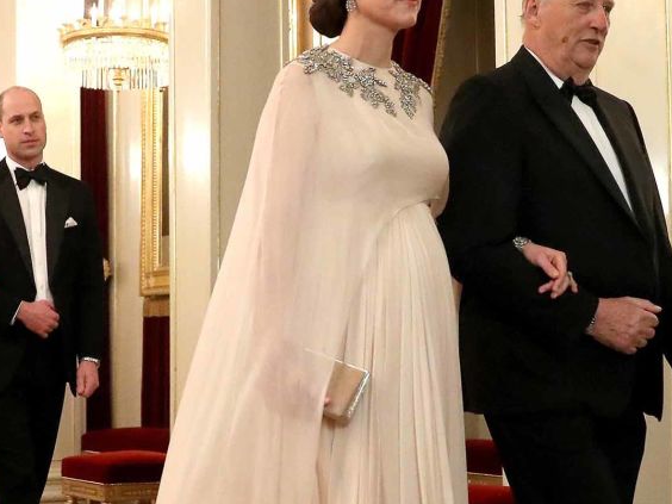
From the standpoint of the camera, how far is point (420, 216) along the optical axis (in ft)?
7.78

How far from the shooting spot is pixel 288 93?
2310 millimetres

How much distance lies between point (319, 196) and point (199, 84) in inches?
140

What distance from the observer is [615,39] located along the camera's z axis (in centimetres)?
423

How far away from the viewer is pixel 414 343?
7.50ft

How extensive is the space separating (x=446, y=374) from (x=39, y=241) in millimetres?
2083

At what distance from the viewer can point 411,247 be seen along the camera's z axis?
2325 mm

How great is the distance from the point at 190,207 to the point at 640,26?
2237mm

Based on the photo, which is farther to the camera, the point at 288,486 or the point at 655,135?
the point at 655,135

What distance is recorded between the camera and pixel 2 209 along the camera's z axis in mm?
4038

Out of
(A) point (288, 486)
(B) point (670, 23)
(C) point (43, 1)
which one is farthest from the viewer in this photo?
(C) point (43, 1)

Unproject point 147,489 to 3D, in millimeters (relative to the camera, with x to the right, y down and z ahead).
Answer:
(-782, 982, 5638)

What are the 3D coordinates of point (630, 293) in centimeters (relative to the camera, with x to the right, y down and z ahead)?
(51, 7, 248)

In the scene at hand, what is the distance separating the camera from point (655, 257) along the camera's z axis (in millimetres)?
2561

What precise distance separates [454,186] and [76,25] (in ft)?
15.9

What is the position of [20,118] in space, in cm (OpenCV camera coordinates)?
(-90, -38, 391)

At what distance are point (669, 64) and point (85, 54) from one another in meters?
3.60

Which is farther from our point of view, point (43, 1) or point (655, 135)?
point (43, 1)

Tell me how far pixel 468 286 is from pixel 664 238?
418mm

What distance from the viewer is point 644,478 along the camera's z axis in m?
4.23

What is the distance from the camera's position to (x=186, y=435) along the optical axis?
2315mm

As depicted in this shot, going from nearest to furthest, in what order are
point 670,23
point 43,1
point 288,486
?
point 288,486
point 670,23
point 43,1
